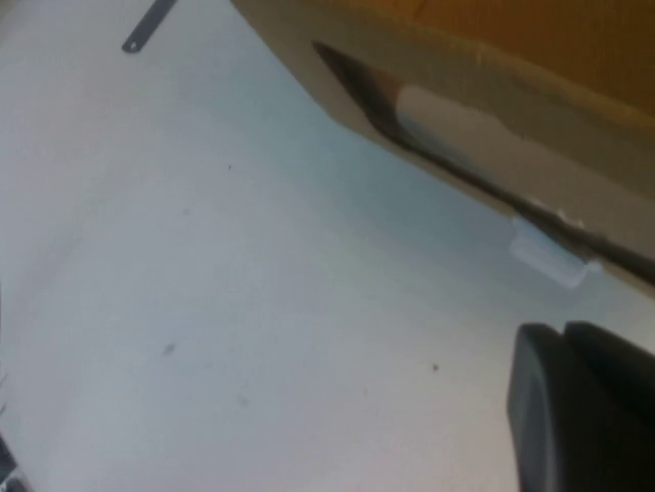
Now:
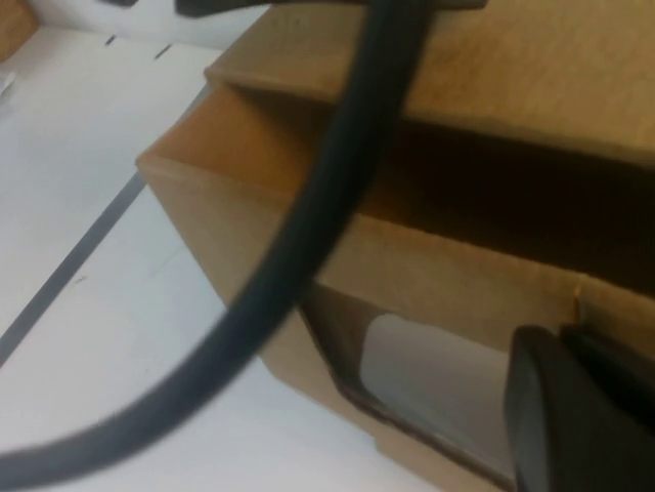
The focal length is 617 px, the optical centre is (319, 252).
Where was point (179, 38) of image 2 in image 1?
out of view
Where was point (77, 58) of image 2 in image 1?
out of view
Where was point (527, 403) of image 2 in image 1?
on the gripper
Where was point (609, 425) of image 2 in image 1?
on the gripper
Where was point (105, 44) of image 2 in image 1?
out of view
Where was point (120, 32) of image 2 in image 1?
out of view
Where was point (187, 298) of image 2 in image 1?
out of view
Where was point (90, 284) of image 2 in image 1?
out of view
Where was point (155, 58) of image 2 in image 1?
out of view
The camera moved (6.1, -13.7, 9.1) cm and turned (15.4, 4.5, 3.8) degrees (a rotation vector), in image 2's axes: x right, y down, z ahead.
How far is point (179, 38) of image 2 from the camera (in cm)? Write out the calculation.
Match in image 1: out of view, so can't triangulate
Depth ≈ 96.6 cm
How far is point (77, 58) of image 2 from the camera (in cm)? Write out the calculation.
Match in image 1: out of view, so can't triangulate
Depth ≈ 109.3 cm
